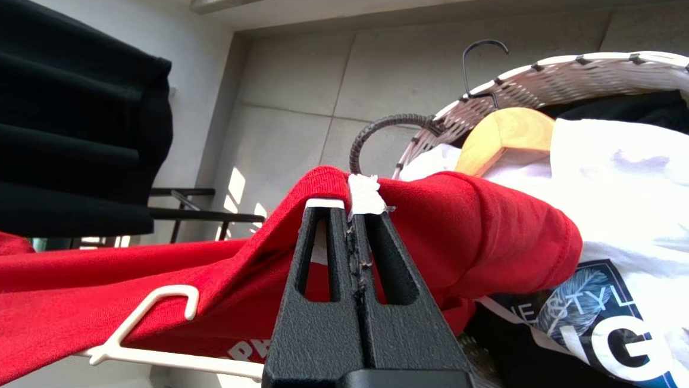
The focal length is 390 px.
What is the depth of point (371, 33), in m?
1.09
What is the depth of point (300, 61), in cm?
132.2
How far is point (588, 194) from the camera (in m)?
0.33
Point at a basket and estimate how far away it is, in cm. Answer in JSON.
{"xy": [566, 79], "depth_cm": 38.7}
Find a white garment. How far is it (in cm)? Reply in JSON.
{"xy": [610, 177], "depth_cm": 32.1}
